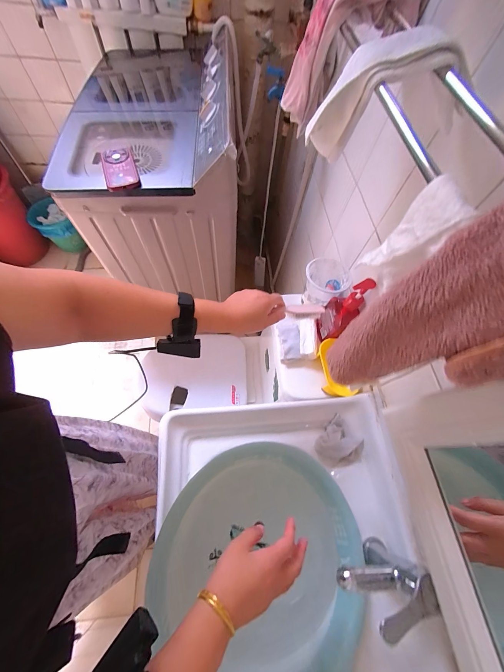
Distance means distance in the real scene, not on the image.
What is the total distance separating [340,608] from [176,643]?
1.199 feet

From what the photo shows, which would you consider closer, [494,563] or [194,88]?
[494,563]

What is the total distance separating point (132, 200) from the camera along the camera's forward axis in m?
0.694

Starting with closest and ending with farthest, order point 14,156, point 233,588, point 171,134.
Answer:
1. point 233,588
2. point 171,134
3. point 14,156

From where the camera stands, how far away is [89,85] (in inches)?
42.38

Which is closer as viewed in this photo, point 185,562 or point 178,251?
point 185,562

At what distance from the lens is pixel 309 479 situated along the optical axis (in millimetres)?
536

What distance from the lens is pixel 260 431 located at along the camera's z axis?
1.959 ft

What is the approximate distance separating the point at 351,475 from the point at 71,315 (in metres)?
0.608

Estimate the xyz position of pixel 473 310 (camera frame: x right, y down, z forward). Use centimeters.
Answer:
(13.1, -1.5, 15.0)

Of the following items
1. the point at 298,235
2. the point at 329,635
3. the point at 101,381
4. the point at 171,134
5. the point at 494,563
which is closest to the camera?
the point at 494,563

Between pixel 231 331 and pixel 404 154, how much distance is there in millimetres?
544

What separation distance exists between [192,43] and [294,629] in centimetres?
192.5

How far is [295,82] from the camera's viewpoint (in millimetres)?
446

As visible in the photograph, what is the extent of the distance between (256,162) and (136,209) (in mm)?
1059

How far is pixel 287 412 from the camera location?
1.951ft

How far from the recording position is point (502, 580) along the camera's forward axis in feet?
1.666

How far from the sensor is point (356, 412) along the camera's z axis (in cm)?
59.9

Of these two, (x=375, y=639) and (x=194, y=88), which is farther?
(x=194, y=88)

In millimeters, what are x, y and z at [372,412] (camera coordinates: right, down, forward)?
(281, 179, 589)

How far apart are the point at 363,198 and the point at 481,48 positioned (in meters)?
0.330

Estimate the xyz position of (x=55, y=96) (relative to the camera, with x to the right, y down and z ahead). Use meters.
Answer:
(-1.091, -1.333, 1.407)

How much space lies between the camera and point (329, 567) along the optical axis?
52.1cm
